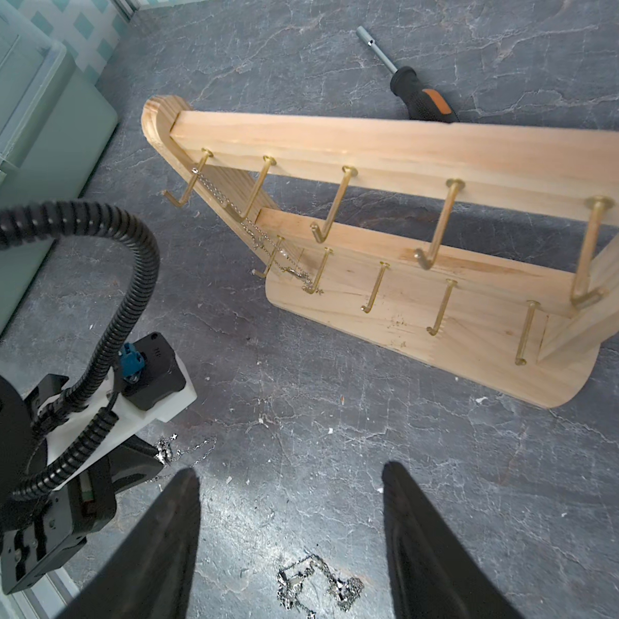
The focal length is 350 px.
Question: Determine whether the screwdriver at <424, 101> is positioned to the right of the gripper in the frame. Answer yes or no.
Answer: Yes

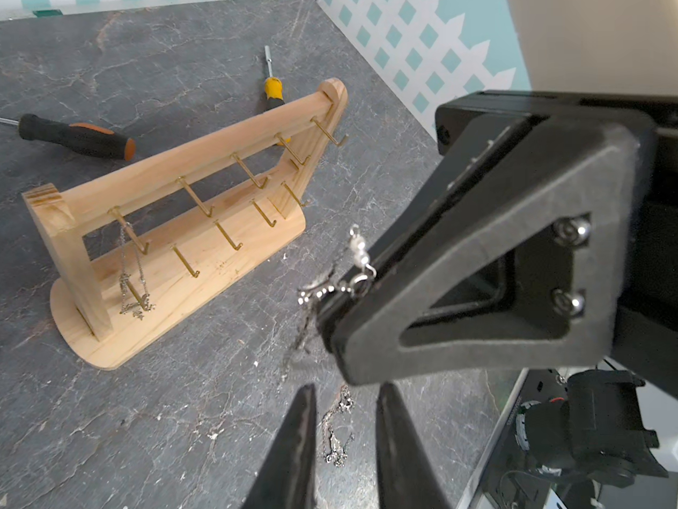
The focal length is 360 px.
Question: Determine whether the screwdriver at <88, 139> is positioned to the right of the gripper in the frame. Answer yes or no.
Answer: No

